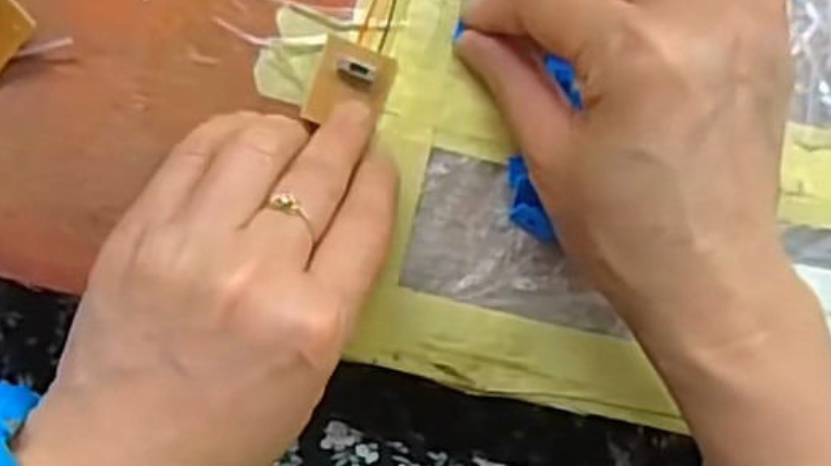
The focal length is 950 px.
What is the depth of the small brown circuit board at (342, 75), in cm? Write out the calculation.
Edge pixels: (341, 37), (312, 126)
True span ≈ 3.1 cm
Span in the image = √((341 − 312)² + (126 − 37)²) = 94 px
Depth = focal length × true span ÷ span in the image = 950 × 3.1 ÷ 94 = 31.3 cm
